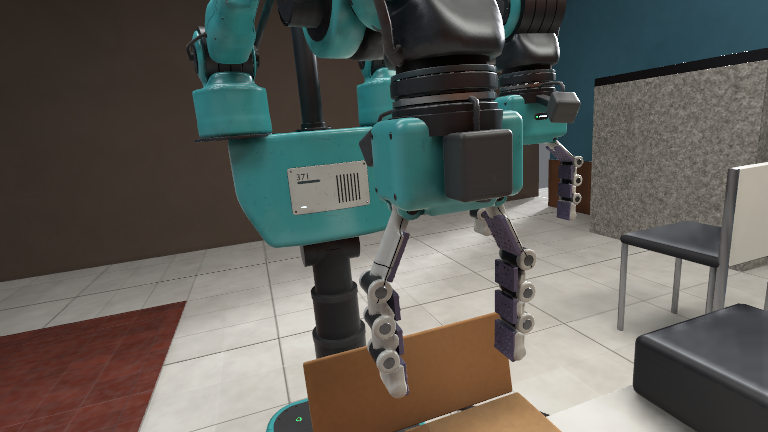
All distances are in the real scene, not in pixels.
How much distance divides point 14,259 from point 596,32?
6.20 m

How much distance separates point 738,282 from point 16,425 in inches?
155.72

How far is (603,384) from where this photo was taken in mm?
1643

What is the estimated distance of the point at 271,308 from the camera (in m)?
2.65

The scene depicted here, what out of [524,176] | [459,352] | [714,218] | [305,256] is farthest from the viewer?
[524,176]

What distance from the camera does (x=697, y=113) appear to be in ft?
8.93

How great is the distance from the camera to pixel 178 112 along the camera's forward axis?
3964mm

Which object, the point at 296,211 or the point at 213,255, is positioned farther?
the point at 213,255

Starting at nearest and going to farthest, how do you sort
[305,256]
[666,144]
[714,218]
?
1. [305,256]
2. [714,218]
3. [666,144]

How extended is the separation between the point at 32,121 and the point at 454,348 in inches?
186.64

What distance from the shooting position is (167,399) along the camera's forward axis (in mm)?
1782

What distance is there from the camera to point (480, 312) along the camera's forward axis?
235.3 centimetres

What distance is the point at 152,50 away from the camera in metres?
3.80

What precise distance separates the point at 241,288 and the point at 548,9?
3050mm

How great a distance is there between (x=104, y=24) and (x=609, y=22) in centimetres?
486.4

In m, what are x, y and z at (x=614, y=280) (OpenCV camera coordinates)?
(1.572, 0.440, 2.643)

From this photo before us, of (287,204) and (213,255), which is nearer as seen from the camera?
(287,204)

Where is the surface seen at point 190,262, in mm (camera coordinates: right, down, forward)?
(-1924, 462, 3853)

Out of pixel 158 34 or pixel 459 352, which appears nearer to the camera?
pixel 459 352

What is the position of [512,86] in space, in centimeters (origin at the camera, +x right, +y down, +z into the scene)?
(14.7, -14.8, 44.2)

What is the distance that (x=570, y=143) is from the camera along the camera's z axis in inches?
178.20

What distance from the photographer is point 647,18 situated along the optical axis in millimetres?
3489

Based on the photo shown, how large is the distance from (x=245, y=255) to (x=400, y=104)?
13.127 feet
